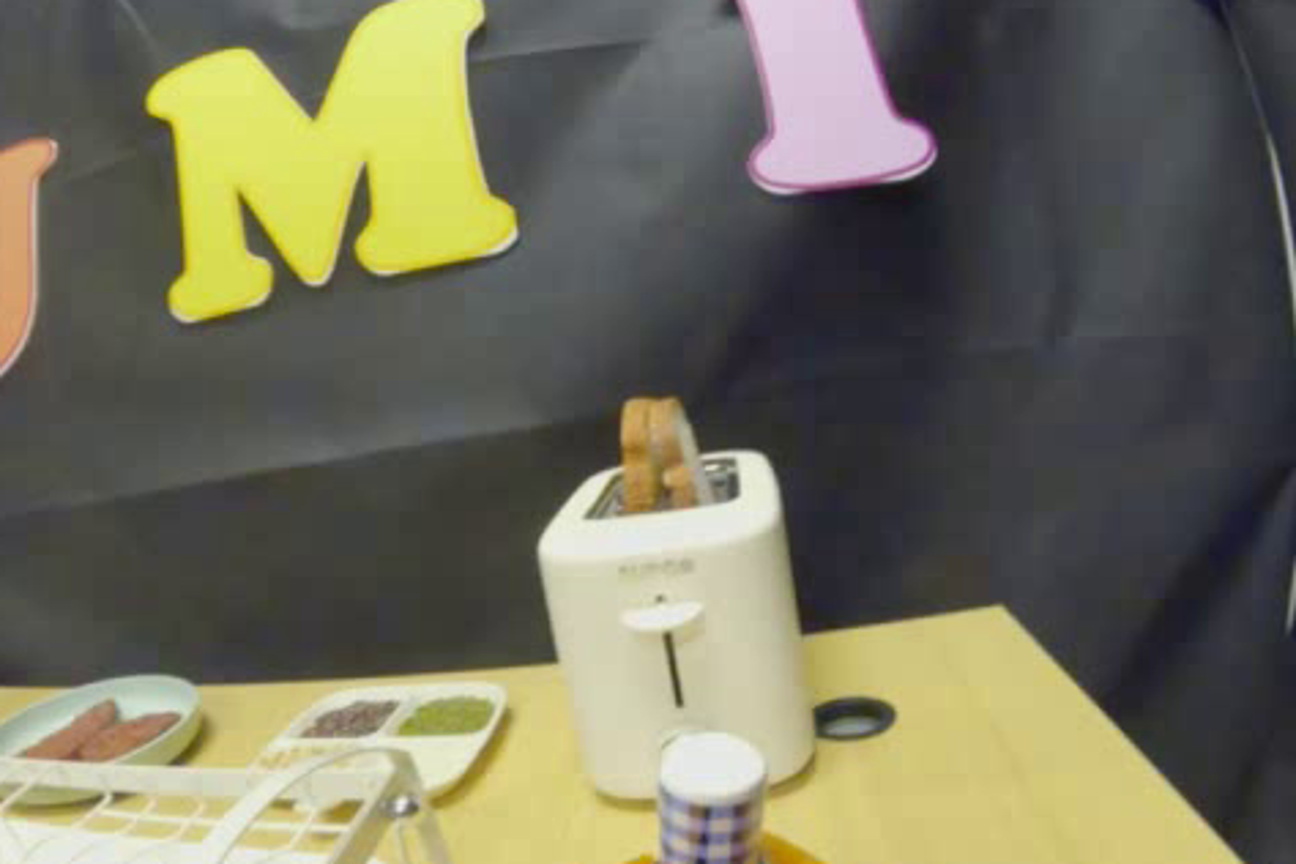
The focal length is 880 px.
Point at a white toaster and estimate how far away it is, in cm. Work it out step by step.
Location: (676, 630)
Edges: (555, 648), (798, 608)
Apparent size = sqrt((798 - 555)**2 + (648 - 608)**2) = 246 px
True size ~ 12.6 cm
Depth = focal length * true size / apparent size = 880 * 12.6 / 246 = 45.1 cm
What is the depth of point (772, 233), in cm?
73.8
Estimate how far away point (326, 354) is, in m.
0.739
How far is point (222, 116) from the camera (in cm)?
68.2
